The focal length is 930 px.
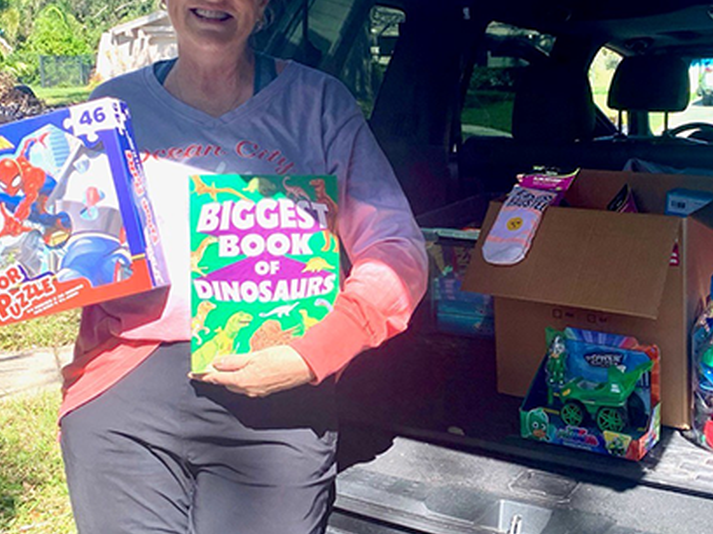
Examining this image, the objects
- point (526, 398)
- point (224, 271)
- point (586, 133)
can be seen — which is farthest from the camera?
point (586, 133)

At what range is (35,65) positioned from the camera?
33.7m

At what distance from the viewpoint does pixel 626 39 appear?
159 inches

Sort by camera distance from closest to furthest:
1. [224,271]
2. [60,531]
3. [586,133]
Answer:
[224,271] < [60,531] < [586,133]

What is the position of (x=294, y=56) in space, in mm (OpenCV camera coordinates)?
(-151, -523, 2330)

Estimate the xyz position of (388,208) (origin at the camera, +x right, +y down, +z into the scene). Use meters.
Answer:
(0.06, -0.11, 1.82)

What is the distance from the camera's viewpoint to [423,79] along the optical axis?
3109 mm

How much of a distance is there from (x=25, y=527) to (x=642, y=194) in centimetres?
214

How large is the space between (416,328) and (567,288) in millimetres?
703

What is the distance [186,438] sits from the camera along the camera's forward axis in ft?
5.84

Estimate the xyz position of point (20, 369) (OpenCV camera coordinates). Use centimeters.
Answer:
(-157, 48, 455)

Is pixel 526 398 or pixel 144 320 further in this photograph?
pixel 526 398

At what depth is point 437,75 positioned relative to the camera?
316 centimetres

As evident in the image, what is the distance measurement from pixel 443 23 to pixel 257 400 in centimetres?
177

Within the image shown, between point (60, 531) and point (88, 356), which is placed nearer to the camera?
point (88, 356)

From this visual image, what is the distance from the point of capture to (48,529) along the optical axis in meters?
3.00

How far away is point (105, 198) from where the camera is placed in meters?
1.66

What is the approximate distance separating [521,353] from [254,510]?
99cm

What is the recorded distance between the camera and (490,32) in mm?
3319

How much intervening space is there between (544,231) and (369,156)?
26.2 inches

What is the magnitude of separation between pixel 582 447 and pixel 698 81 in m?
2.50

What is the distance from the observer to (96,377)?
70.2 inches

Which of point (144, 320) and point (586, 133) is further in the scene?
point (586, 133)
